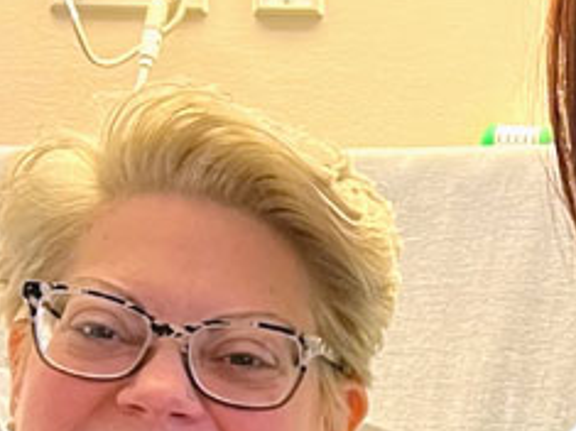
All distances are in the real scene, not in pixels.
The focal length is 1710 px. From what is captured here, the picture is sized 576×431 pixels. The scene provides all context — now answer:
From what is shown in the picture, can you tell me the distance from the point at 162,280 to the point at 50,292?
0.09 meters

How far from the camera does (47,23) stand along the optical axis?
240 centimetres

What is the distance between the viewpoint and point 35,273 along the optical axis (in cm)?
142

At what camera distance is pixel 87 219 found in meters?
1.40

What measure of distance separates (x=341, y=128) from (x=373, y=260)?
97cm

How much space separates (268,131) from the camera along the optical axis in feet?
4.51

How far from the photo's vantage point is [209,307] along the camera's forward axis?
4.31 feet

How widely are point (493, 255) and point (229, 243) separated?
65 cm

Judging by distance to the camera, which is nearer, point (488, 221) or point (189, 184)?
point (189, 184)

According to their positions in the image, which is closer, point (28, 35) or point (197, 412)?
point (197, 412)

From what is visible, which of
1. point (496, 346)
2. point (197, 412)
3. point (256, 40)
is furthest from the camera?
point (256, 40)

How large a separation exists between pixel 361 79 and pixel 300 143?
0.96 metres

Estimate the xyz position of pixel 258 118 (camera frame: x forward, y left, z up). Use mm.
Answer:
(1398, 23, 78)

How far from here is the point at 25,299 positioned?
1.37 metres

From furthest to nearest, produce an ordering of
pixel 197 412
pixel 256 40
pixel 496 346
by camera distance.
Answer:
pixel 256 40 > pixel 496 346 > pixel 197 412

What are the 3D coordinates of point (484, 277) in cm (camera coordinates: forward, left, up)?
(193, -22, -7)

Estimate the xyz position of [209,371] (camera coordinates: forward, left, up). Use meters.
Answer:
(1.31, 0.06, -0.12)

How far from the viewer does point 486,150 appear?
6.57 ft

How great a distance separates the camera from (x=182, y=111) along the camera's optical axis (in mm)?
1377

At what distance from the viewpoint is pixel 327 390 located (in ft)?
4.49

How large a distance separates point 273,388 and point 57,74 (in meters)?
1.18

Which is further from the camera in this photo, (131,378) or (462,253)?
(462,253)

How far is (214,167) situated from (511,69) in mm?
1020
